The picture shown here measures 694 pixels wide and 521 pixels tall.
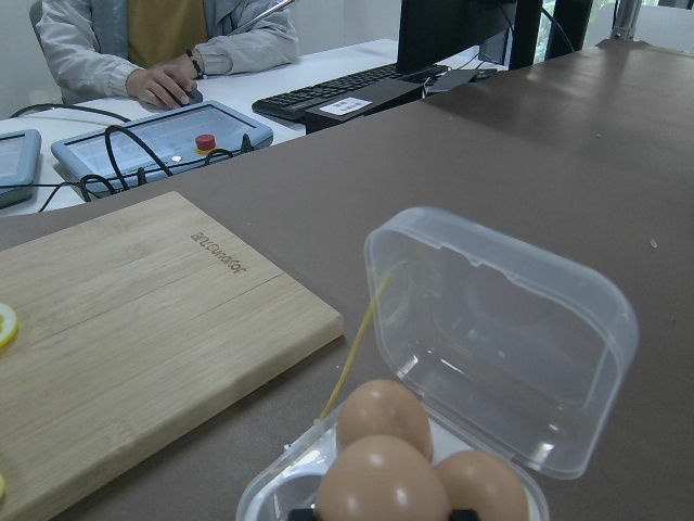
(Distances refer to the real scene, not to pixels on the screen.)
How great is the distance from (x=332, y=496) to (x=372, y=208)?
34.8cm

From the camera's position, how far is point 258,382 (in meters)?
0.297

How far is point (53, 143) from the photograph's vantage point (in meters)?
0.814

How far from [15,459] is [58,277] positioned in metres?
0.160

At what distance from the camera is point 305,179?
526mm

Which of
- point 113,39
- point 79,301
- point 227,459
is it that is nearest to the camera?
point 227,459

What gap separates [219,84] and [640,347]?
3.549 ft

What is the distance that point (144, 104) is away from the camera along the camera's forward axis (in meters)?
1.070

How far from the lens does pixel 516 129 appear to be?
627 millimetres

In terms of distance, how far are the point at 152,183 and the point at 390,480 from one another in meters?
0.463

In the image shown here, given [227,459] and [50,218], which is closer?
[227,459]

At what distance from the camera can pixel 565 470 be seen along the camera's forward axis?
21.0cm

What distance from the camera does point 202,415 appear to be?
0.908 ft

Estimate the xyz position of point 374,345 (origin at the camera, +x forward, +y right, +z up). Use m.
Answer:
(0.325, 0.017, -0.053)

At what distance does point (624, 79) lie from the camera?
0.794 metres

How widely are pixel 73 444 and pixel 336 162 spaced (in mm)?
389

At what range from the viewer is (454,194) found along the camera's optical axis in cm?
49.1

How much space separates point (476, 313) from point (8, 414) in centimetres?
25.0

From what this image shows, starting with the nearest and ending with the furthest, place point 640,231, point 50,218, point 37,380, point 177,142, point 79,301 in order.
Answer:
point 37,380
point 79,301
point 640,231
point 50,218
point 177,142

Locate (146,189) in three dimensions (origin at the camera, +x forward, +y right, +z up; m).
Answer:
(0.515, -0.205, 0.076)

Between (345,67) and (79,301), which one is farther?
(345,67)

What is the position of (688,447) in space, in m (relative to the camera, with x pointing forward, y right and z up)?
(0.257, 0.175, -0.095)

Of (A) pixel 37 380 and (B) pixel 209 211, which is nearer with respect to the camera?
(A) pixel 37 380
